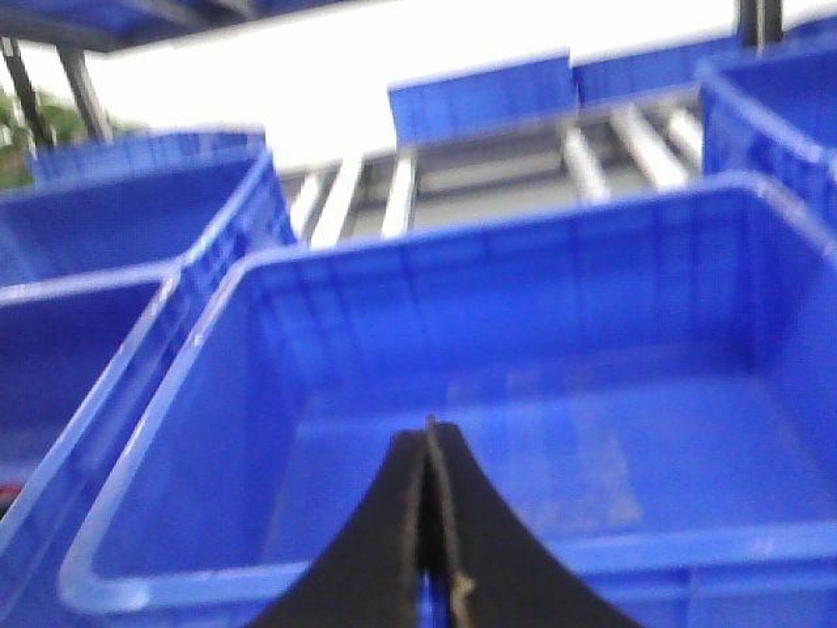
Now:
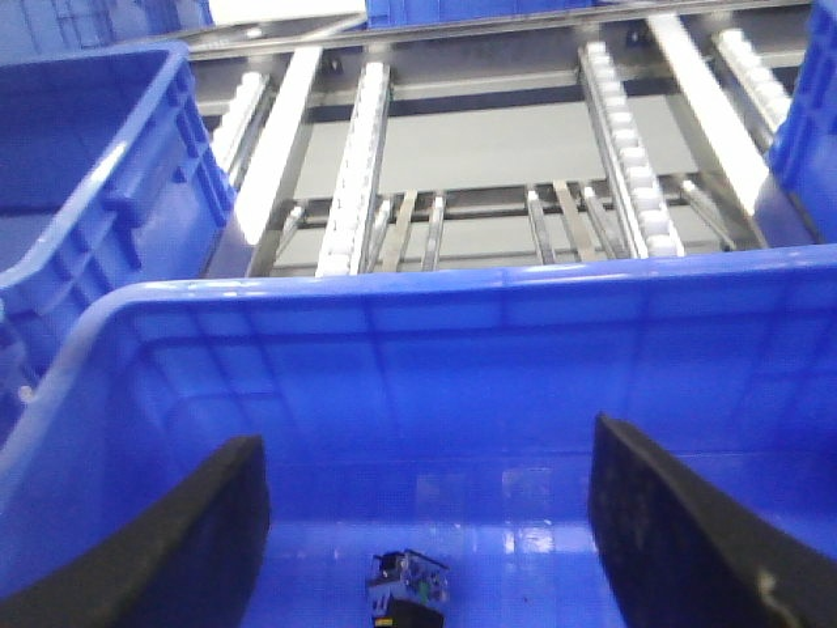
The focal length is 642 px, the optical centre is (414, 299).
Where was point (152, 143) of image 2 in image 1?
[255, 201]
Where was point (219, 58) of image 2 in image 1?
[285, 173]
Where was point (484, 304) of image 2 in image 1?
[474, 241]
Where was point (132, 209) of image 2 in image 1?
[247, 238]
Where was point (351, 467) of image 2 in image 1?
[400, 392]
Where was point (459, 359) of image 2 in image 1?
[464, 287]
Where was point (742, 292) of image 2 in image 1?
[629, 216]
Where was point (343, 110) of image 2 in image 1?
[381, 202]
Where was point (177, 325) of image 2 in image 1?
[287, 277]
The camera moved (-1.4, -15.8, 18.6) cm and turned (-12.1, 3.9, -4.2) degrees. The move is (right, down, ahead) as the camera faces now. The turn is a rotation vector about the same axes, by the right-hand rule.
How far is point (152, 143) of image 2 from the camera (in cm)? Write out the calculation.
Match in image 1: (255, 201)
Lens distortion: small
Corrected for the turn = (255, 201) rotated by (12.1, -3.9, 4.2) degrees = (210, 38)
Disparity in y = 38 - 143 = -105 px
Pixels from centre = 38 - 299 = -261 px
Depth = (focal length * move down - pixels from centre * move ahead) / disparity = (642 * (-15.8) - (-261) * 18.6) / (-105) = (-10143.6 - (-4854.6)) / (-105) = -5289 / (-105) = 50.4 cm
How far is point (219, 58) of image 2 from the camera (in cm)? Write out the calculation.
Match in image 1: (285, 173)
Lens distortion: small
Corrected for the turn = (285, 173) rotated by (12.1, -3.9, 4.2) degrees = (244, 8)
Disparity in y = 8 - 58 = -50 px
Pixels from centre = 8 - 299 = -291 px
Depth = (focal length * move down - pixels from centre * move ahead) / disparity = (642 * (-15.8) - (-291) * 18.6) / (-50) = (-10143.6 - (-5412.6)) / (-50) = -4731 / (-50) = 94.6 cm
